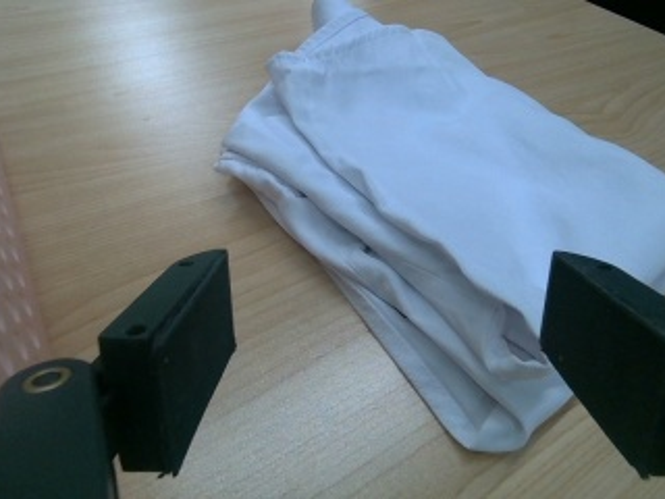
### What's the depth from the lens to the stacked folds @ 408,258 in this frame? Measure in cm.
I'd say 17.9 centimeters.

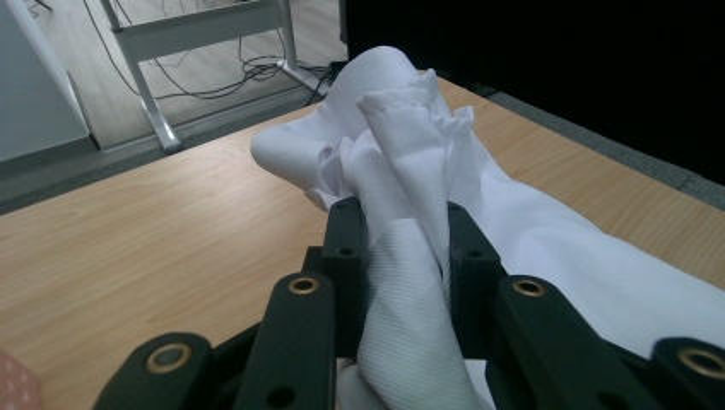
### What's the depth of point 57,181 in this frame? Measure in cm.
I'd say 138.5 centimeters.

